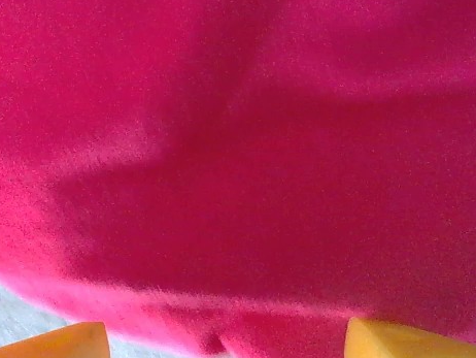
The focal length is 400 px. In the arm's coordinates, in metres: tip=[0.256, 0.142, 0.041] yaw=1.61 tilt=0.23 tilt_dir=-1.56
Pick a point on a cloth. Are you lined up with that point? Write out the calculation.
Cloth: pixel (208, 147)
Spot straight below the gripper: (242, 287)
Offset right in the image: about -0.011 m
Offset up in the image: about 0.037 m
Image right, in the arm's axes = (cos(yaw), sin(yaw)) = (cos(1.61), sin(1.61)) = (-0.039, 0.999)
Image up, in the arm's axes = (-sin(yaw), cos(yaw)) = (-0.999, -0.039)
Move = offset right * image right + offset up * image up = -0.011 * (-0.039, 0.999) + 0.037 * (-0.999, -0.039) = (-0.037, -0.012) m
Target = tip + move = (0.256, 0.142) + (-0.037, -0.012) = (0.219, 0.130) m
Distance to move = sqrt((-0.037)^2 + (-0.012)^2) = 0.039 m
Lined up (within 0.02 m)? 0.039 >= 0.02, so no
